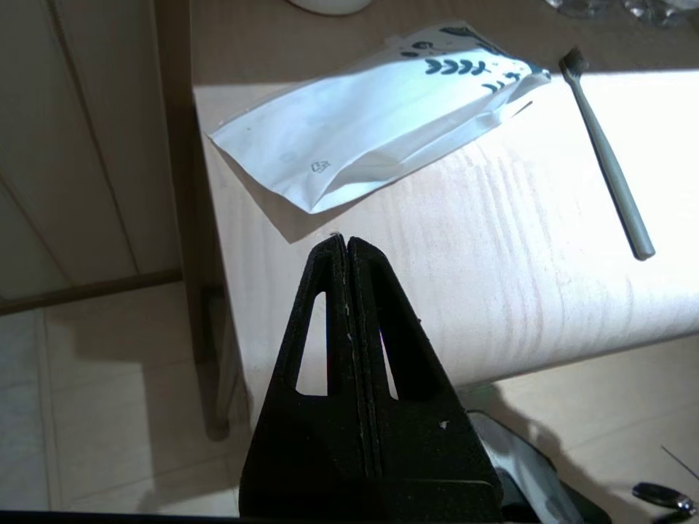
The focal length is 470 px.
Prompt: What's the range from the camera to the spot at (136, 313)? No need to be exact.
Response: 1.06m

Prompt: Which one is farther, camera-wise: the spot at (116, 371) or the printed bag at (376, 131)?
Response: the spot at (116, 371)

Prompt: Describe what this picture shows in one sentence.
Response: A black two-fingered gripper points toward a light wooden table holding a white bag with dark leaf prints and a thin toothbrush in bright light.

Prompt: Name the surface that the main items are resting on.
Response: A light wooden table

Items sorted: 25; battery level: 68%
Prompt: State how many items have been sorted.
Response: 25 items

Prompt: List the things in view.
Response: A white printed bag, a thin toothbrush, a wooden table, a black gripper, part of a white object and some clear items at the top edge.

Prompt: From this vantage point, how far off is the thin pale toothbrush at (606, 157)? No need to be exact.
Response: 0.36m

Prompt: Find the real distance, not the image one, between the spot at (194, 39) and the printed bag at (376, 131). No need to be exact.
Response: 0.14m

